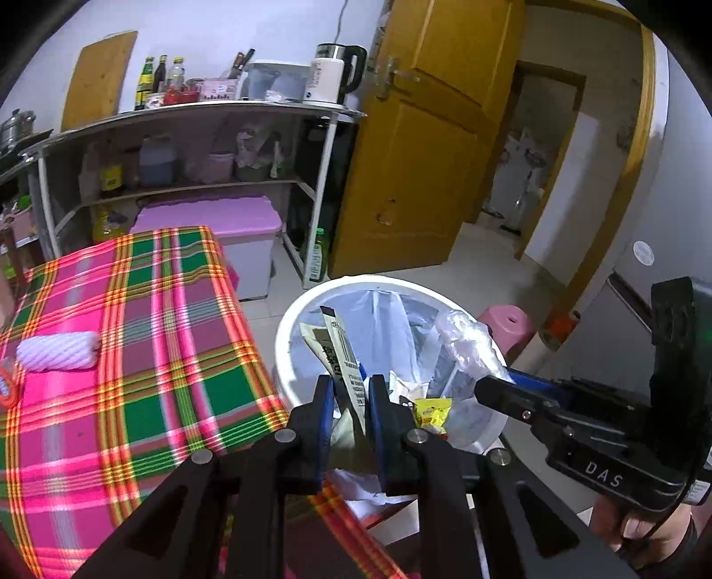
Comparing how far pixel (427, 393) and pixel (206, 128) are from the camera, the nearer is pixel (427, 393).
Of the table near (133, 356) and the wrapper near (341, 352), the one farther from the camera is the table.
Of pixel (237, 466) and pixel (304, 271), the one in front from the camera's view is pixel (237, 466).
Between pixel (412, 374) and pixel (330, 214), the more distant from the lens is pixel (330, 214).
